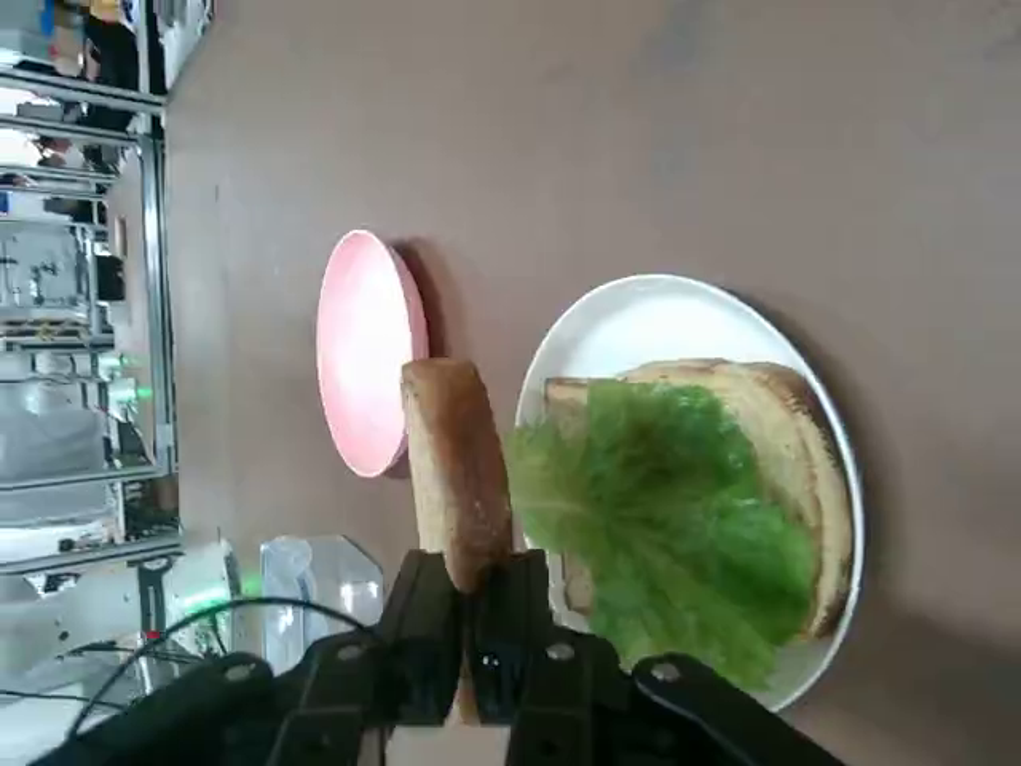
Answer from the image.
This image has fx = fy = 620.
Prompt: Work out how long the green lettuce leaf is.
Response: 11.8 cm

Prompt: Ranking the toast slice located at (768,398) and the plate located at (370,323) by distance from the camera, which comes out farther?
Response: the plate

